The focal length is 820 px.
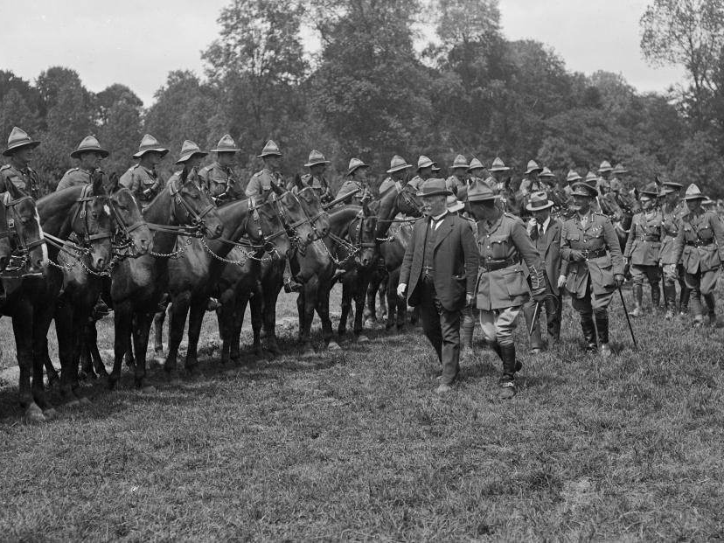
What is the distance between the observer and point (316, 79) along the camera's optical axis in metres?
51.0

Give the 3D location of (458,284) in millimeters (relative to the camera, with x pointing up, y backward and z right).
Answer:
(-160, -9991, 1182)

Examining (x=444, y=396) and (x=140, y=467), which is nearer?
(x=140, y=467)

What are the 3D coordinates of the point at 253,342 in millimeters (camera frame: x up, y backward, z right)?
(-1324, -15276, -2036)

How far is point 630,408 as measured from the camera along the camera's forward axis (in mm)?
8583

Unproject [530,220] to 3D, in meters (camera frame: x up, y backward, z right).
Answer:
(0.95, -15.36, 3.17)

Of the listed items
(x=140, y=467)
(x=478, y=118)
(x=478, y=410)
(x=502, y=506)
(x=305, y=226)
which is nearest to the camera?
(x=502, y=506)

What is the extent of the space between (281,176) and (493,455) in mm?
9200

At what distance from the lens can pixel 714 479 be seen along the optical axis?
6325mm

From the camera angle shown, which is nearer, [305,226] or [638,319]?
[305,226]

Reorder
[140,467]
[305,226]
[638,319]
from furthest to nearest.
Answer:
[638,319] > [305,226] > [140,467]

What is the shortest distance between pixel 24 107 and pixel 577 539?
234 ft

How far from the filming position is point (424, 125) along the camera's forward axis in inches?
2047

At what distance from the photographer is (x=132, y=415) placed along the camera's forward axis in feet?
30.5

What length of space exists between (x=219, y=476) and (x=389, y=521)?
1.84 meters

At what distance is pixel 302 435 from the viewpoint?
820cm

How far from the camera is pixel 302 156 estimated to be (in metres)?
51.1

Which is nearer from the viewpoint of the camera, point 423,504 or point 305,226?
point 423,504

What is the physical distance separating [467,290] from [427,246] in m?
0.80

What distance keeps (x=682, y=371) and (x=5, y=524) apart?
7796 mm

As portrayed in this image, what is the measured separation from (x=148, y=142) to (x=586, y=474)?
337 inches

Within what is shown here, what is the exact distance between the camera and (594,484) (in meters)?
6.35

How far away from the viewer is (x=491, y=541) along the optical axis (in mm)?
5390
